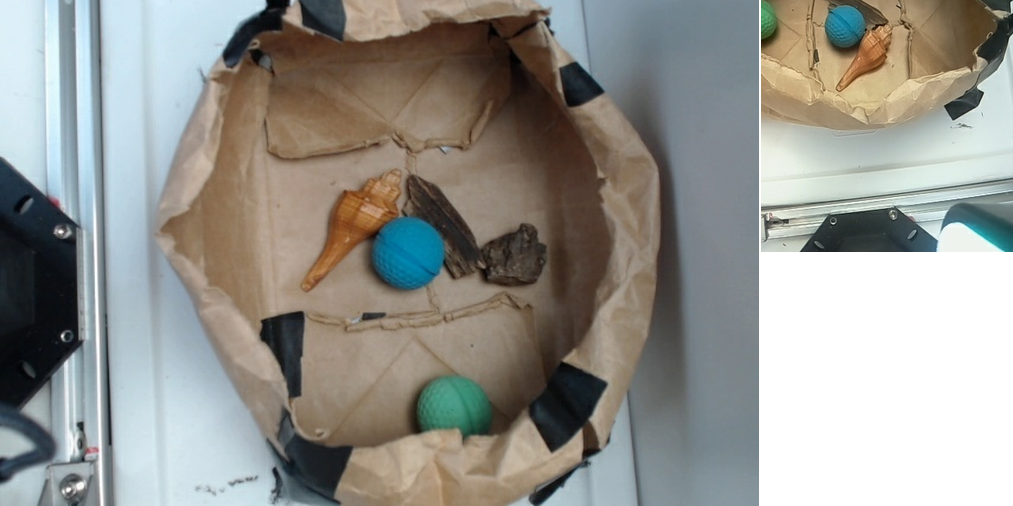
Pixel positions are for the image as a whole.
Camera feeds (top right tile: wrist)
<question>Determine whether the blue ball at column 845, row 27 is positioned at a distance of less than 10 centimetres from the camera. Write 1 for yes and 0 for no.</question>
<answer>0</answer>
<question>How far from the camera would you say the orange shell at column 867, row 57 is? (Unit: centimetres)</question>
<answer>about 27.3 centimetres</answer>
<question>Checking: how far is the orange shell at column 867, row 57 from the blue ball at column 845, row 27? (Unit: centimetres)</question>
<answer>about 3.8 centimetres</answer>
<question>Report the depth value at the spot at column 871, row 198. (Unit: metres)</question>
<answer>about 0.277 metres</answer>
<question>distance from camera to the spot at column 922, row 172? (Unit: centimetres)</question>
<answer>about 28.8 centimetres</answer>
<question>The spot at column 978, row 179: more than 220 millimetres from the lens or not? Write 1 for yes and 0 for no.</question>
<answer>1</answer>
